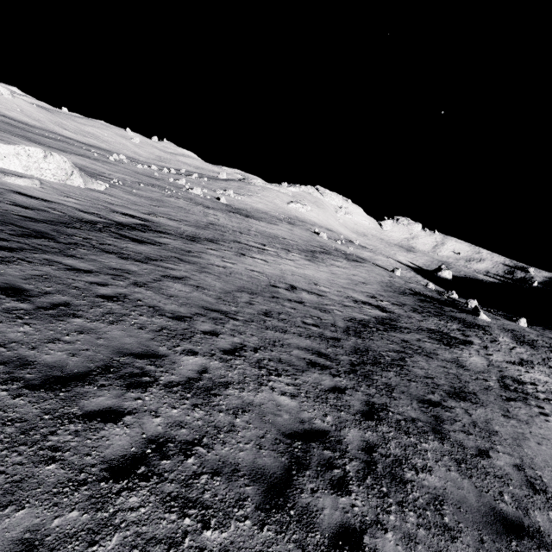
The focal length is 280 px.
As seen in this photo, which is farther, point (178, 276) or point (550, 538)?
point (178, 276)

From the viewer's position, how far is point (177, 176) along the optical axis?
78062 mm

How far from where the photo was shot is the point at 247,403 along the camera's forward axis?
6.09 m

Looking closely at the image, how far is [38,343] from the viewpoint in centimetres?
553

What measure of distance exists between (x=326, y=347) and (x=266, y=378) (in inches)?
163

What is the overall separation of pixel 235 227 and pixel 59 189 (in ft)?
56.2

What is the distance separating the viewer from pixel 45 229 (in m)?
12.0

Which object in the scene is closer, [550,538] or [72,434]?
[72,434]

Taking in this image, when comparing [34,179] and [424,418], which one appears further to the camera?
[34,179]

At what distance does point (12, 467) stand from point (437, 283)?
71.8 metres

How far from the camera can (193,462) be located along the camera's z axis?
426 centimetres

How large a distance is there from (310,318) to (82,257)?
9922mm

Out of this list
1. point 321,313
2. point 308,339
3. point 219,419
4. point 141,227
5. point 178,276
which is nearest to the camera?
point 219,419

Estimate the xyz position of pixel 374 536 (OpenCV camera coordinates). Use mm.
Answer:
(1489, 3920, 4160)

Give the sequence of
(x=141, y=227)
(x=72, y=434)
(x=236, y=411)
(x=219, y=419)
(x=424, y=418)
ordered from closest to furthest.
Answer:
(x=72, y=434) < (x=219, y=419) < (x=236, y=411) < (x=424, y=418) < (x=141, y=227)

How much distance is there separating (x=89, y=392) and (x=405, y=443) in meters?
6.99

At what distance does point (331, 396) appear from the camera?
24.9 feet

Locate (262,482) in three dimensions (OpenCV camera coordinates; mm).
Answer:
(-211, 3263, 4359)

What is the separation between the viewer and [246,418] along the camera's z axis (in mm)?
5609

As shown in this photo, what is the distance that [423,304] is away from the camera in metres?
28.7

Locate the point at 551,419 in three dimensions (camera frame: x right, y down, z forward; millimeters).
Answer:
(11981, 6244, 12000)

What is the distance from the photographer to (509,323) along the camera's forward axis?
30547 mm

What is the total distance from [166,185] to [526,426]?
56.3m
